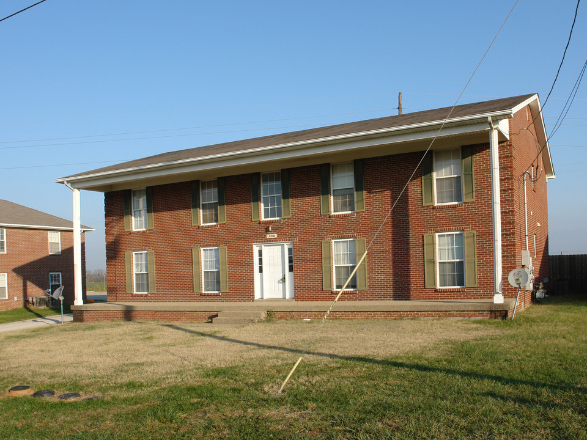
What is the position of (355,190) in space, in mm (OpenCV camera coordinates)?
(1856, -888, 16421)

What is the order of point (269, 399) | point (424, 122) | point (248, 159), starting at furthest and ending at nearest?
point (248, 159) → point (424, 122) → point (269, 399)

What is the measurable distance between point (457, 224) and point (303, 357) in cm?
757

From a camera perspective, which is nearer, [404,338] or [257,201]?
[404,338]

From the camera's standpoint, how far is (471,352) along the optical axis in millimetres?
8784

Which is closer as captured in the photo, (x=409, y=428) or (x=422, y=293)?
(x=409, y=428)

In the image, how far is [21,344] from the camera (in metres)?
13.8

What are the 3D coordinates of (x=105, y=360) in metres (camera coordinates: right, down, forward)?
(-3.57, 2.68, 10.31)

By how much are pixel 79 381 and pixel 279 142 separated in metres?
10.6

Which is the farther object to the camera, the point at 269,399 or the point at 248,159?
the point at 248,159

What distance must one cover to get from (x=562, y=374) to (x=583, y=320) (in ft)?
18.8

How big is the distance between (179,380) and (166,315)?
10.2 metres

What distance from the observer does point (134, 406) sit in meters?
6.90

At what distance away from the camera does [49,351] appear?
1208 cm

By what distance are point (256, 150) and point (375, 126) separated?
364cm

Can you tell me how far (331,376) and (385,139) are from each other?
839 cm

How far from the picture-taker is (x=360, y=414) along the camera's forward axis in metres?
5.83

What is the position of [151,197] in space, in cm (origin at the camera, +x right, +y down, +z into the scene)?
(-524, -82, 2006)

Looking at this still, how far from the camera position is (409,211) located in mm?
15656

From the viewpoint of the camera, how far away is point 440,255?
15338mm

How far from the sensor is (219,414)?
6.24m

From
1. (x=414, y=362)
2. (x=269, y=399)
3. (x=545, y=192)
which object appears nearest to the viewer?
(x=269, y=399)

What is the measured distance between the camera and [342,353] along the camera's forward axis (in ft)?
30.9
